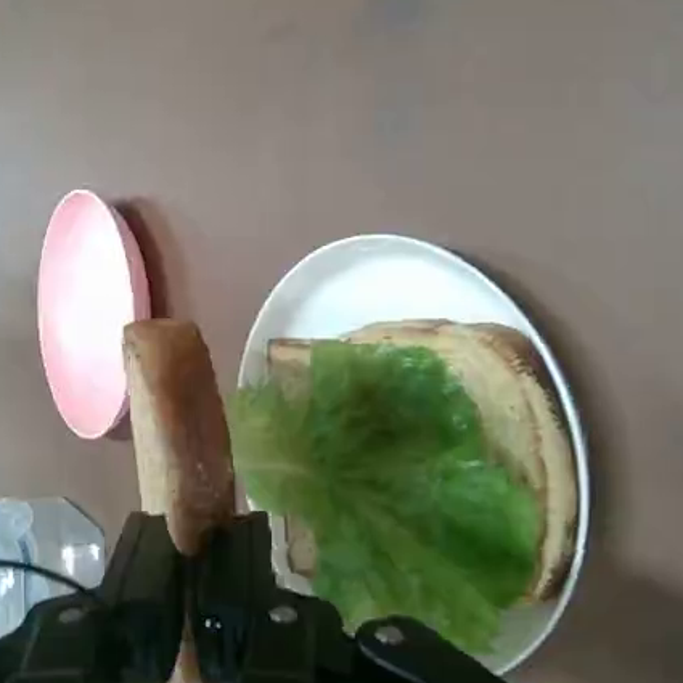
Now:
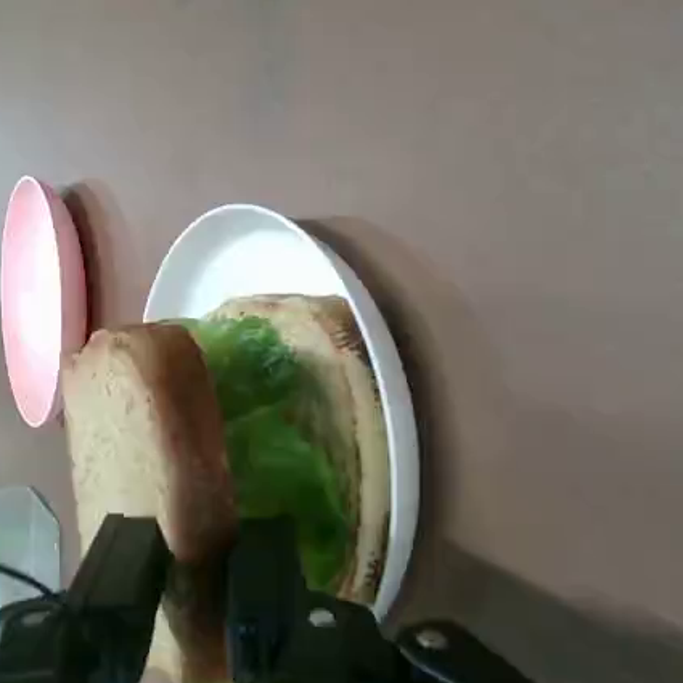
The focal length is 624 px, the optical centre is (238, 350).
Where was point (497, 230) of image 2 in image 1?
[678, 271]
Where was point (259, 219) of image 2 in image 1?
[402, 249]
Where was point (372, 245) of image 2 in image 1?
[528, 277]
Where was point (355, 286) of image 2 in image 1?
[525, 317]
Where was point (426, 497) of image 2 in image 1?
[592, 507]
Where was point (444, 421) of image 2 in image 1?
[614, 439]
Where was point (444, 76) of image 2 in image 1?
[618, 129]
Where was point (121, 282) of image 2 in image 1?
[196, 297]
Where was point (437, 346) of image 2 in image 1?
[607, 371]
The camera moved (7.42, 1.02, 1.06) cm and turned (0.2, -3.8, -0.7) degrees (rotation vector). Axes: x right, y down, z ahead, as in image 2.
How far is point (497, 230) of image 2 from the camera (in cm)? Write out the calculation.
In image 1: (678, 271)
Lens distortion: small
Without the rotation = (678, 271) rotated by (-0.2, 3.8, 0.7) degrees = (744, 275)
Disparity in x = 744 - 497 = 247 px
Pixels from centre = 744 - 238 = 506 px
Depth = (focal length · move right - pixels from centre · move ahead) / disparity = (624 · 7.42 - 506 · 1.06) / 247 = (4630.08 - 536.36) / 247 = 4093.72 / 247 = 16.6 cm
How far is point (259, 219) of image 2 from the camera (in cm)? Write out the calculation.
In image 1: (402, 249)
Lens distortion: small
Without the rotation = (402, 249) rotated by (-0.2, 3.8, 0.7) degrees = (448, 252)
Disparity in x = 448 - 259 = 189 px
Pixels from centre = 448 - 238 = 210 px
Depth = (focal length · move right - pixels from centre · move ahead) / disparity = (624 · 7.42 - 210 · 1.06) / 189 = (4630.08 - 222.6) / 189 = 4407.48 / 189 = 23.3 cm
